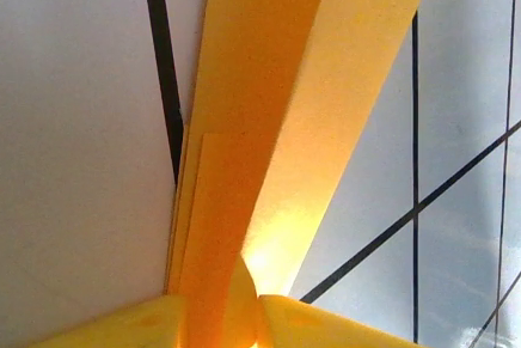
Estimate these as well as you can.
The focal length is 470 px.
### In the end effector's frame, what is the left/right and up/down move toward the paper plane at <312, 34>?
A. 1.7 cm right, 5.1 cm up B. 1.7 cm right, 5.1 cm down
A. 1.7 cm right, 5.1 cm up

